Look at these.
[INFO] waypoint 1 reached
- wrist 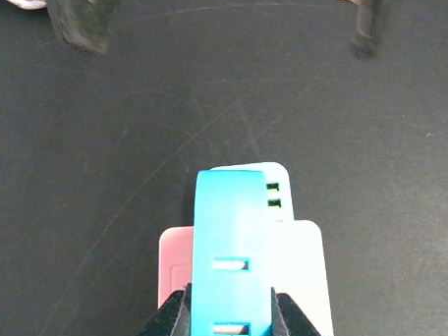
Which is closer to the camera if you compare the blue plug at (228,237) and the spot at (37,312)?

the blue plug at (228,237)

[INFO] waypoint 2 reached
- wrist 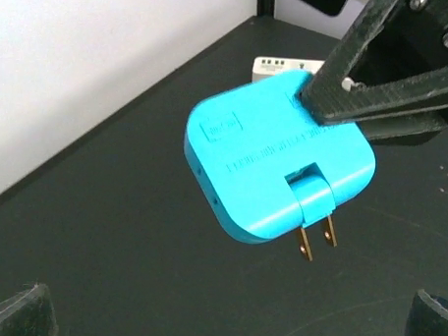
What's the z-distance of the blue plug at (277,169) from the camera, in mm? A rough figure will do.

about 140 millimetres

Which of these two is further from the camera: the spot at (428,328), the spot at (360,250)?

the spot at (360,250)

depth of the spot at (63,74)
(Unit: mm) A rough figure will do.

about 555 millimetres

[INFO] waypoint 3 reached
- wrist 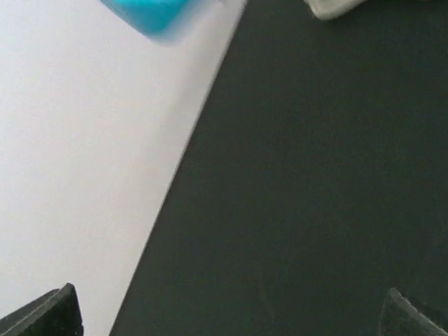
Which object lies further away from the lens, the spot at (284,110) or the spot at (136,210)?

the spot at (136,210)

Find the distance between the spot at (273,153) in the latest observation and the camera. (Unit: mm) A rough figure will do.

about 470 millimetres

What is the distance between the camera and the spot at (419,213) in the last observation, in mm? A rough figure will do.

about 326 millimetres

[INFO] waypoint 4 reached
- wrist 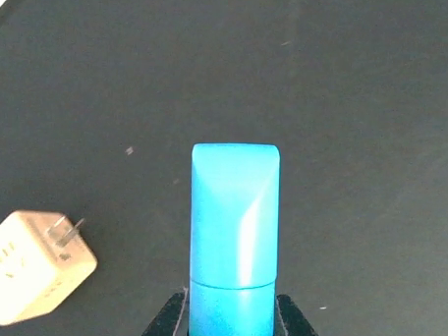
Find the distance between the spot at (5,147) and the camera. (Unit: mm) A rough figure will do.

about 344 millimetres

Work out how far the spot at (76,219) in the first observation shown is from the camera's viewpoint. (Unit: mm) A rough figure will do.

about 248 millimetres

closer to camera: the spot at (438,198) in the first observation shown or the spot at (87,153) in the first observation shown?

the spot at (438,198) in the first observation shown

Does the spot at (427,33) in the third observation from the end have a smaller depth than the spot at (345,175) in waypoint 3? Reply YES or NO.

YES

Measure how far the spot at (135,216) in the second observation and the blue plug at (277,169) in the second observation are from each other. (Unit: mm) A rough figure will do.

about 372 millimetres

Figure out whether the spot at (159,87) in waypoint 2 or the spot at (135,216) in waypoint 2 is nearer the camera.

the spot at (135,216) in waypoint 2

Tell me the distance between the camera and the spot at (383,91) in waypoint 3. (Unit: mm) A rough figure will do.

about 400 millimetres

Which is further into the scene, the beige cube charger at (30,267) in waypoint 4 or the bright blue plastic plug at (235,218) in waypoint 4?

the beige cube charger

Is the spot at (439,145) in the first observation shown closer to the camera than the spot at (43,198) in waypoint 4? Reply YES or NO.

YES

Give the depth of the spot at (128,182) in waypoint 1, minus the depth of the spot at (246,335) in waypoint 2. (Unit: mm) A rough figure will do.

-124 millimetres

